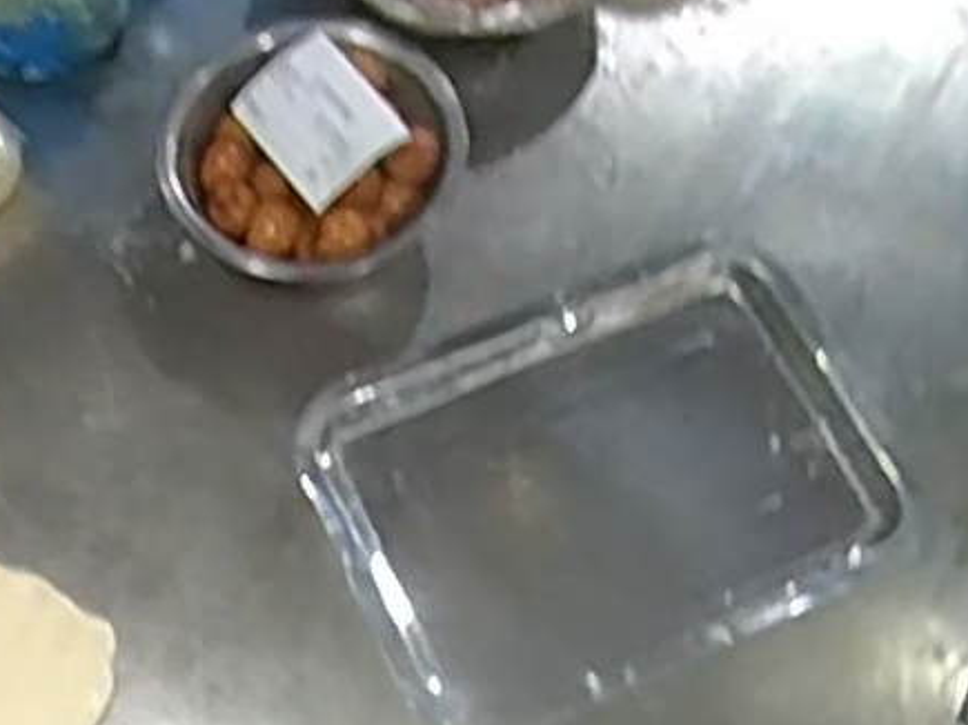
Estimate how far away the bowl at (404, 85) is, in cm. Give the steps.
Endpoints: (155, 152), (469, 152)
True size ≈ 15.3 cm
Size in the image = 469 - 155 = 314 px
Focal length ≈ 1450 px
Depth = focal length × true size / size in the image = 1450 × 15.3 / 314 = 70.7 cm
